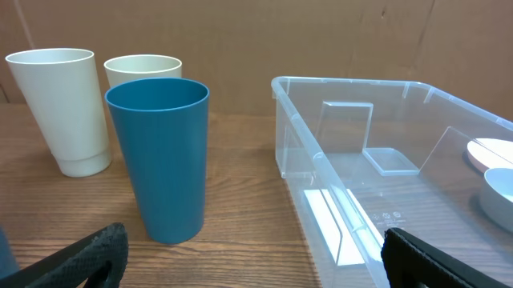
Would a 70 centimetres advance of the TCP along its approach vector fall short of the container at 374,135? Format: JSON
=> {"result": false}
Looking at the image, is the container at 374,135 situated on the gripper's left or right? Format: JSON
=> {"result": "right"}
